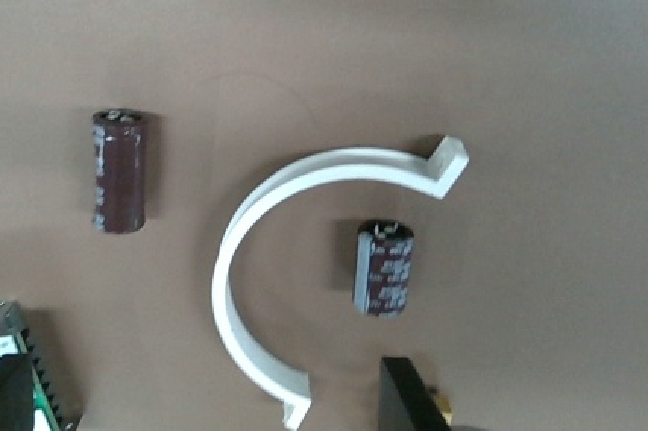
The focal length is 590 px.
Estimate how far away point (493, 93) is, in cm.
30.4
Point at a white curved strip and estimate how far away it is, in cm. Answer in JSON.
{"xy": [431, 175], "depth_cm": 30.1}
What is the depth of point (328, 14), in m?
0.29
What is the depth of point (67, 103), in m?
0.32
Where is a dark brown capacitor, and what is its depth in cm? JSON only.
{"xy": [119, 128], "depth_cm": 29.7}
